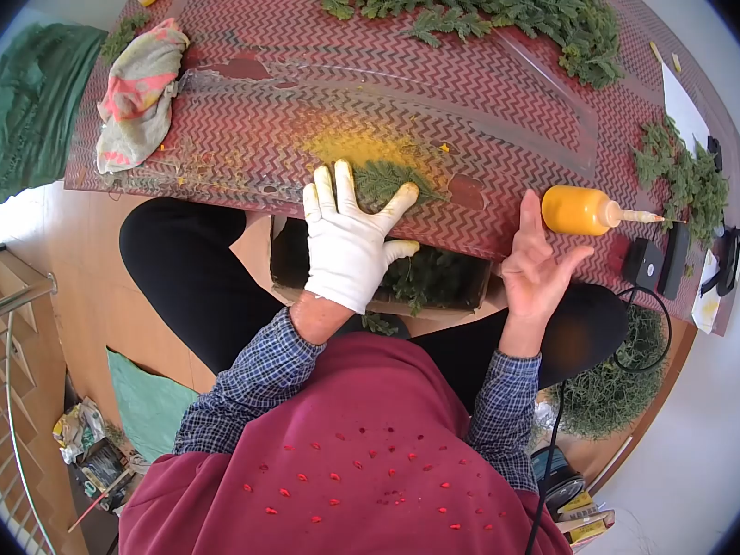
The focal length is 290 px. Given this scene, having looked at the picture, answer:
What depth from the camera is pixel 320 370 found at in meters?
0.33

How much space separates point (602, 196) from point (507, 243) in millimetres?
144

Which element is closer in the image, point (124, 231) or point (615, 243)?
point (124, 231)

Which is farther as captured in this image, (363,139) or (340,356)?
(340,356)

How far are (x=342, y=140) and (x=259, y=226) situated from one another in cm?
49.9

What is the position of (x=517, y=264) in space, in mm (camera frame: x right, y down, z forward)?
(163, -14, 286)

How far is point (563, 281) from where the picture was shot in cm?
27.4

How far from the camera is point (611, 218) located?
21.4 cm

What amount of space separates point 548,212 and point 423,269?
261 millimetres

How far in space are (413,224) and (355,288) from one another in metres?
0.12

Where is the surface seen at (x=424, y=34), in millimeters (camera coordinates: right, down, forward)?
(72, -319, 268)

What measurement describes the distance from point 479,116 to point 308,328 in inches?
12.89

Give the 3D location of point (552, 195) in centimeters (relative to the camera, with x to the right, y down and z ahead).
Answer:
(22.9, -10.3, 29.4)

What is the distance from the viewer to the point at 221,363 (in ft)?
1.26

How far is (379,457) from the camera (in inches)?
8.80

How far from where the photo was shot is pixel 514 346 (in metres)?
0.30

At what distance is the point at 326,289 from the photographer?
27.7 cm

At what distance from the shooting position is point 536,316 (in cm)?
28.7

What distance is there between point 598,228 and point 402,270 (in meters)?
0.35

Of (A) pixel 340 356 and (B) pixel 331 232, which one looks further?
(A) pixel 340 356

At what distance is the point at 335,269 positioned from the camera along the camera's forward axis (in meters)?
0.28
